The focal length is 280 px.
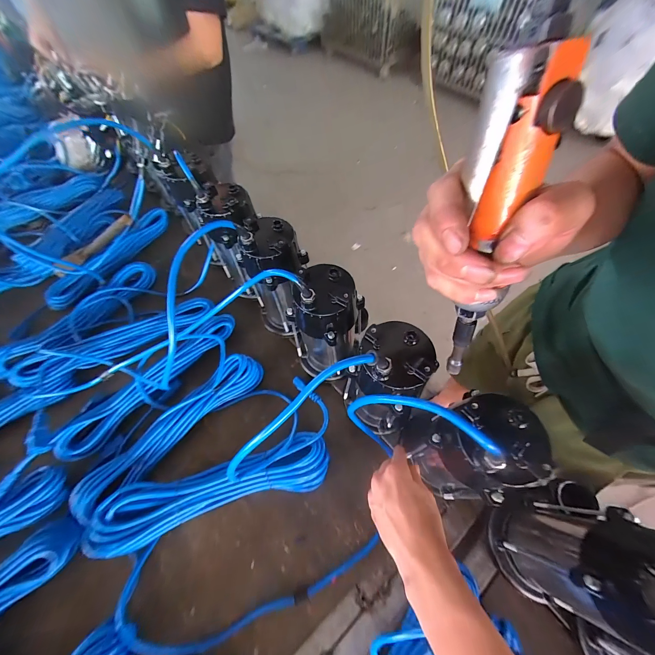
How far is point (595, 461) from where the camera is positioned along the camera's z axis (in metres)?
0.428

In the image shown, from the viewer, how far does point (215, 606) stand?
0.397 meters

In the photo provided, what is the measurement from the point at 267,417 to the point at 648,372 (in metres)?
0.515

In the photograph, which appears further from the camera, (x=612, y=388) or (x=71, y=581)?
(x=71, y=581)

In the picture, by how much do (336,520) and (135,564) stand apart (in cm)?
30.2

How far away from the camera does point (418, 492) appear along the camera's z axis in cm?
31.9

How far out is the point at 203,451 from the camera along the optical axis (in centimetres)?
50.1

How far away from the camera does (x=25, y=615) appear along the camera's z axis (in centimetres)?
39.5

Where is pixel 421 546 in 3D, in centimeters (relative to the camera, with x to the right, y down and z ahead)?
(9.3, 21.6, 27.5)

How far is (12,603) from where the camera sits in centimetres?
38.7

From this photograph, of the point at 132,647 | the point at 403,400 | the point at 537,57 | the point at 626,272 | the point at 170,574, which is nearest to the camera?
the point at 537,57

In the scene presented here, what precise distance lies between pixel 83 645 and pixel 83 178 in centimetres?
106.0

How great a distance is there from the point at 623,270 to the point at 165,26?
117.1 centimetres

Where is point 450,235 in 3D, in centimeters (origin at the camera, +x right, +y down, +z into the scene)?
(6.4, -4.8, 14.5)

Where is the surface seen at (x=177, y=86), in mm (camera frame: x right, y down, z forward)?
(-524, -840, 972)

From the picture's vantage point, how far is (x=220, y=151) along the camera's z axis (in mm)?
1051

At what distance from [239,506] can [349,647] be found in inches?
9.11

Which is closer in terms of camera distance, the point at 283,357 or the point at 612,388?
the point at 612,388

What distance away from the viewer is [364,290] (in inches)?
85.67

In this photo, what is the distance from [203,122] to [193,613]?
1.492 meters

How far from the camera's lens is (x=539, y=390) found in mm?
481

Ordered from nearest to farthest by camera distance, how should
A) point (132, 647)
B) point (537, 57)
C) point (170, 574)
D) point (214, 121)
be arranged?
point (537, 57) < point (132, 647) < point (170, 574) < point (214, 121)

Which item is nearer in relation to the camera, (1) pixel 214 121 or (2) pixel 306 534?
(2) pixel 306 534
